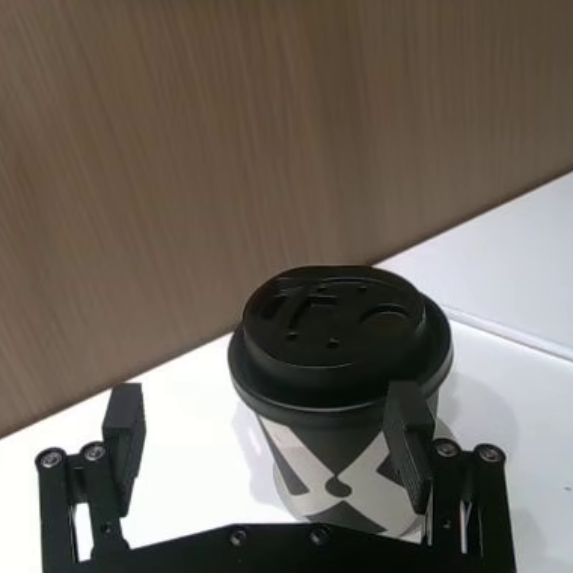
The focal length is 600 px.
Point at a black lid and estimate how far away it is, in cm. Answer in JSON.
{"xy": [324, 335], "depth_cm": 21.4}
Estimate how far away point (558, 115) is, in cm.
50.3
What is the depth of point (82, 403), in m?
0.394
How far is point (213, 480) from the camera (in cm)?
31.0
